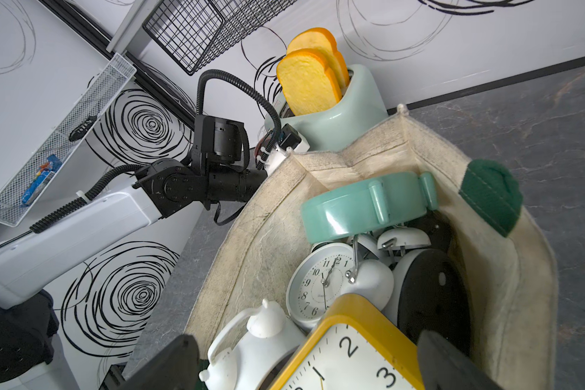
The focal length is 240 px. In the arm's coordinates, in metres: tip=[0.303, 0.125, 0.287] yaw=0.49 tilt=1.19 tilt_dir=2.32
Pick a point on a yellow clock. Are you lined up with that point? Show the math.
Yellow clock: pixel (350, 377)
Going straight down, the gripper lands at: (372, 365)
Gap right in the image ≈ -0.016 m
Gap up in the image ≈ -0.004 m
Image right, in the arm's axes = (cos(yaw), sin(yaw)) = (cos(0.49), sin(0.49)) = (0.882, 0.471)
Image up, in the arm's axes = (-sin(yaw), cos(yaw)) = (-0.471, 0.882)
Move = gap right × image right + gap up × image up = -0.016 × (0.882, 0.471) + (-0.004) × (-0.471, 0.882) = (-0.012, -0.011) m
Goal = tip + move = (0.303, 0.125) + (-0.012, -0.011) = (0.291, 0.114) m
Length of the move = √((-0.012)² + (-0.011)²) = 0.016 m
Lined up (within 0.02 m)? 0.016 < 0.02, so yes
